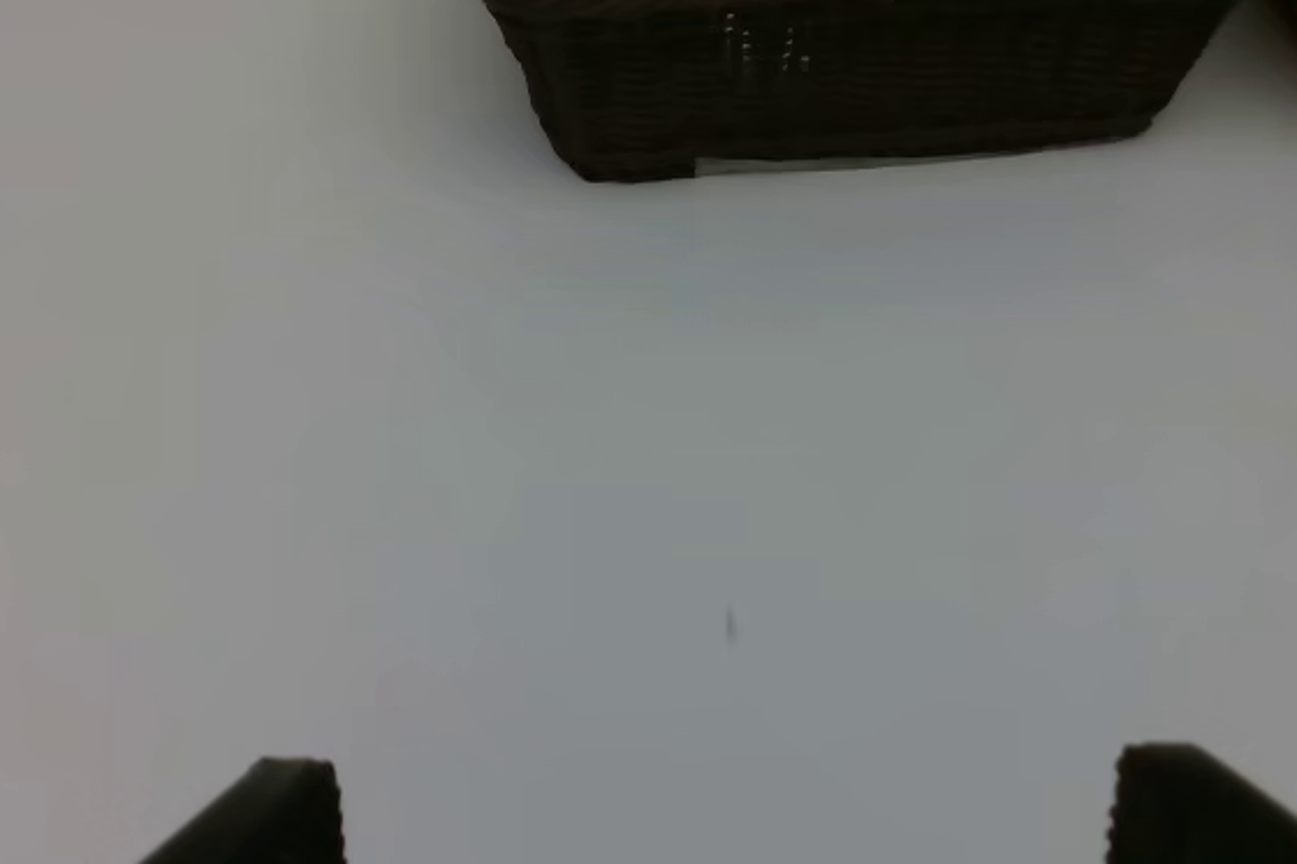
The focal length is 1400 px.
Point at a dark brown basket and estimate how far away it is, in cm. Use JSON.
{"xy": [1029, 42], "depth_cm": 50.7}
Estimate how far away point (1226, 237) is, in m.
0.533
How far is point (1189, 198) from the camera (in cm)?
54.5
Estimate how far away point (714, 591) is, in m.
0.440
